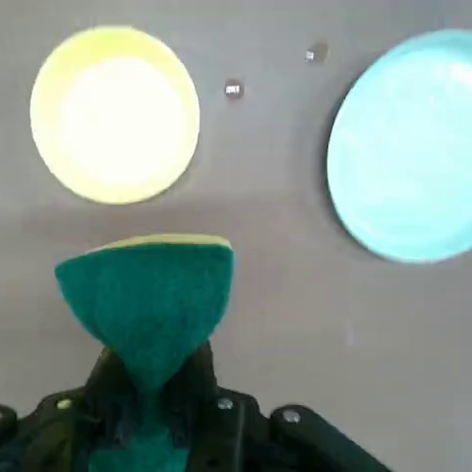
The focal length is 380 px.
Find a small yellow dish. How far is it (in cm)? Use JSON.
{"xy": [114, 100], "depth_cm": 30.0}
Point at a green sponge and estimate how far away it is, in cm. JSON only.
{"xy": [149, 294], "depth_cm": 12.7}
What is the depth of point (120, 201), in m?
0.295
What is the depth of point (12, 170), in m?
0.317
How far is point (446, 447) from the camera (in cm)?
40.6
